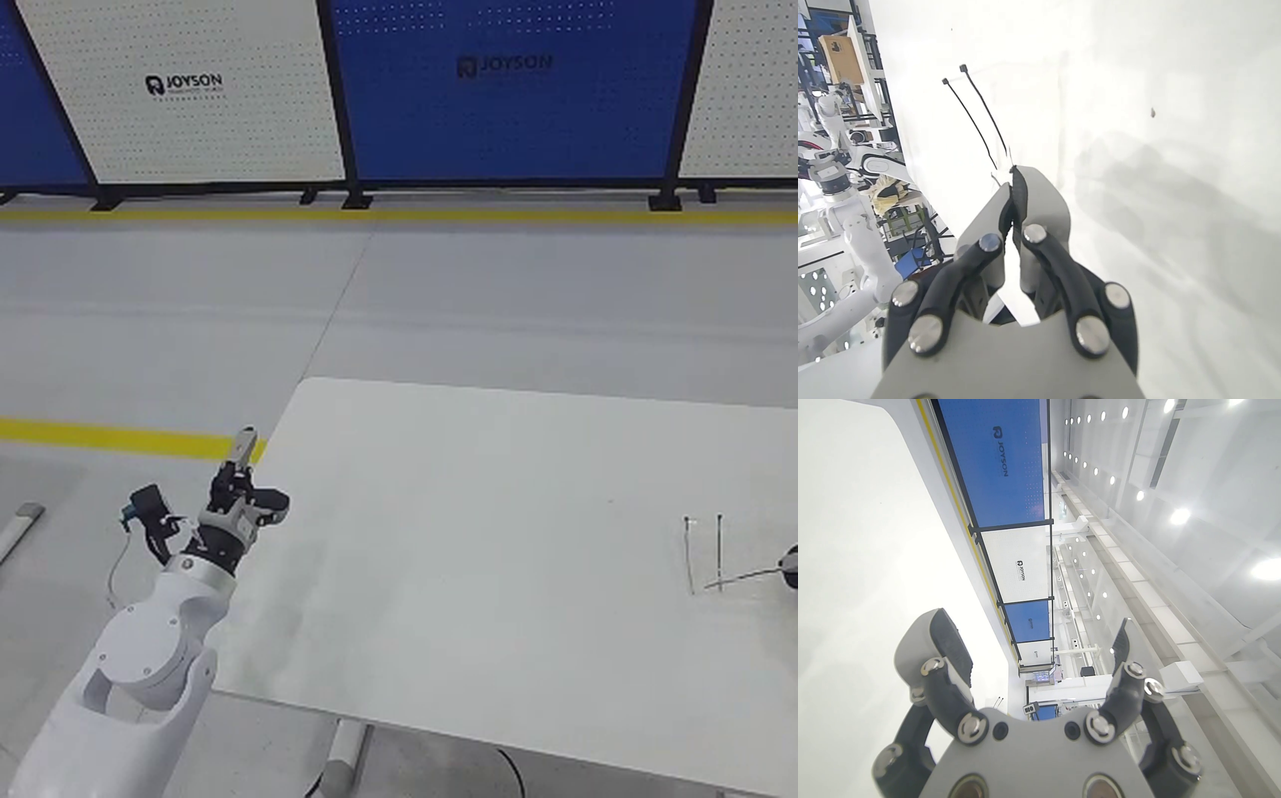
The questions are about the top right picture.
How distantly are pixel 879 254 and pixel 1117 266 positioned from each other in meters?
0.745

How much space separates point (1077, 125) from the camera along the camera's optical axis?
5.64 inches

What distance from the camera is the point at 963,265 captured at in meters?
0.075

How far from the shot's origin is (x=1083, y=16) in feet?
0.384

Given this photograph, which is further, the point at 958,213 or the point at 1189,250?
the point at 958,213

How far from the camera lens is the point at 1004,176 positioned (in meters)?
0.226

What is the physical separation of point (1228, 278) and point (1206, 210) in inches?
1.25

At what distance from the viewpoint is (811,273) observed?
3.775 meters

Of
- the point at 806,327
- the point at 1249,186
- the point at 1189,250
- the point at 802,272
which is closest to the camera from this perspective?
the point at 1249,186

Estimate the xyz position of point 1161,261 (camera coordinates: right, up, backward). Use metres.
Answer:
(0.066, -0.033, -0.130)

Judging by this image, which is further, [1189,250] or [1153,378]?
[1153,378]

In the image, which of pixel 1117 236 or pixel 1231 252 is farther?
pixel 1117 236

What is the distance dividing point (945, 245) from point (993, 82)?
346.2 cm

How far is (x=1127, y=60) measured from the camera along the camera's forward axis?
0.361 feet

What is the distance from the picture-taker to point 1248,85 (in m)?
0.084

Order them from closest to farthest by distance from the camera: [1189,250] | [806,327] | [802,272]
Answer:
1. [1189,250]
2. [806,327]
3. [802,272]

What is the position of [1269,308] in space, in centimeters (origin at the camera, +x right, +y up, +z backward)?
(9.3, -4.4, -10.2)

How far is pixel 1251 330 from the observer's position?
0.109m

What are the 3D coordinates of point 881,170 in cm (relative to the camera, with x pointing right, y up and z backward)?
(-134.6, 24.8, -168.2)

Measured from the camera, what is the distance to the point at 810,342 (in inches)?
20.63

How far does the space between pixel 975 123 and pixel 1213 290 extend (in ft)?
0.791

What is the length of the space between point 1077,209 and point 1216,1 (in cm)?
12.0
